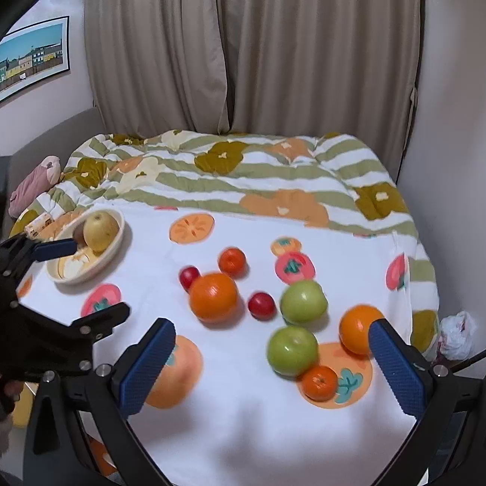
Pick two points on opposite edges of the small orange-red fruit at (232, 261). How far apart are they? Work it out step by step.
True size: about 3.8 cm
Opposite edges: (220, 255), (245, 268)
Apparent size = sqrt((245 - 220)^2 + (268 - 255)^2) = 28 px
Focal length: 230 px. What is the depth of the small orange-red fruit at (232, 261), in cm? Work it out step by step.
Depth = focal length * true size / apparent size = 230 * 3.8 / 28 = 31.2 cm
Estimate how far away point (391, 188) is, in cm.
78.0
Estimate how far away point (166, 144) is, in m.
1.175
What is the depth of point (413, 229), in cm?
58.2
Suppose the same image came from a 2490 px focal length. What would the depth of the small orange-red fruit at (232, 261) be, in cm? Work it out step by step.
Depth = focal length * true size / apparent size = 2490 * 3.8 / 28 = 337.9 cm
